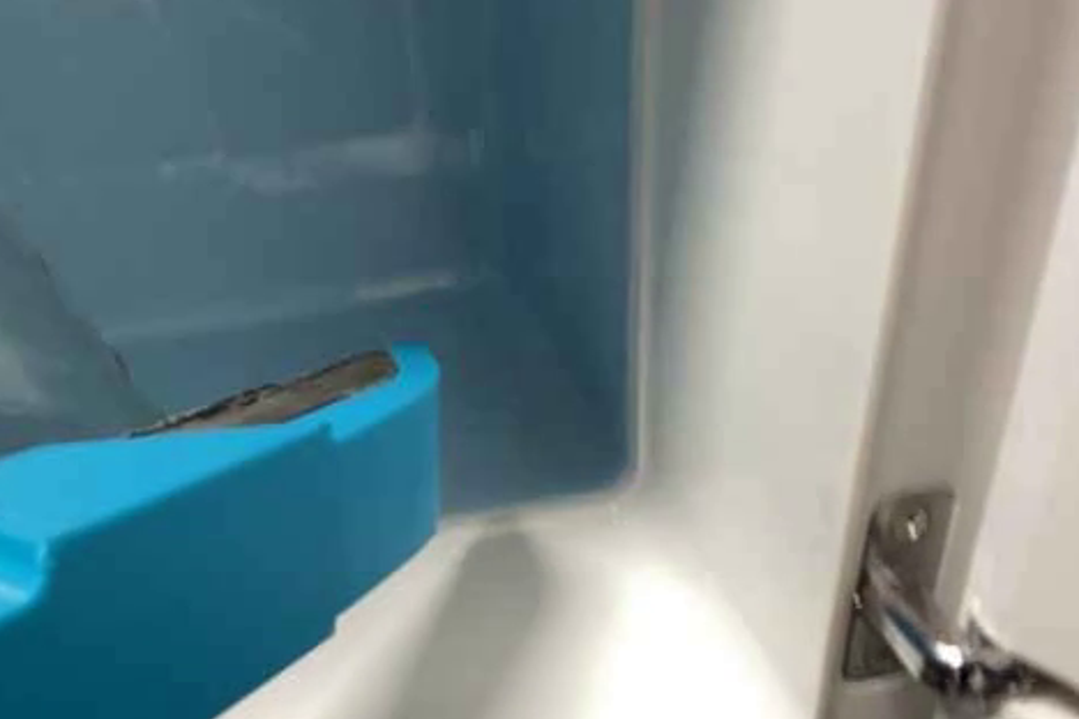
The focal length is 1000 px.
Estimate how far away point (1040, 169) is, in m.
0.107
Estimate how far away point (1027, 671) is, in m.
0.129
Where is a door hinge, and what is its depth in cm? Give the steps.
Pixel: (898, 625)
Endpoints: (871, 524), (955, 711)
Apparent size = √((955 − 871)² + (711 − 524)²) = 205 px
Actual size ≈ 2.7 cm
Distance from the camera = focal length × actual size / apparent size = 1000 × 2.7 / 205 = 13.2 cm
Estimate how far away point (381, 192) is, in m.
0.307
